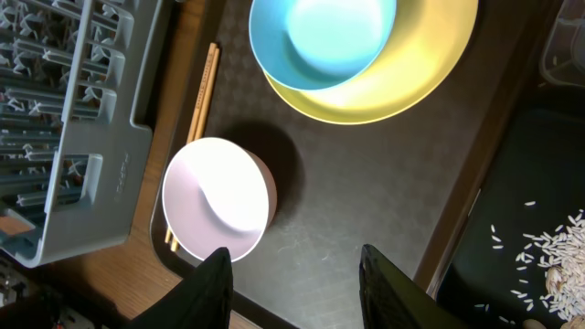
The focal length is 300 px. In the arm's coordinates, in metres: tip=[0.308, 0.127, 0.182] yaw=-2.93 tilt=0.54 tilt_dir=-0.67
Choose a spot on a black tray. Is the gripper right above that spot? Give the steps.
Black tray: at (366, 176)
Going straight down, the gripper lands at: (365, 197)
Error right in the picture ≈ 0.002 m
Error up in the picture ≈ 0.020 m
Picture right, in the arm's axes = (cos(yaw), sin(yaw)) = (cos(-2.93), sin(-2.93)) = (-0.978, -0.210)
Picture up, in the arm's axes = (-sin(yaw), cos(yaw)) = (0.210, -0.978)
Move = error right × picture right + error up × picture up = 0.002 × (-0.978, -0.210) + 0.020 × (0.210, -0.978) = (0.002, -0.020) m
New position = tip + move = (0.308, 0.127) + (0.002, -0.020) = (0.310, 0.107) m
Length of the move = √(0.002² + (-0.020)²) = 0.02010 m
Lined up (within 0.02 m)? 0.02010 ≥ 0.02, so no
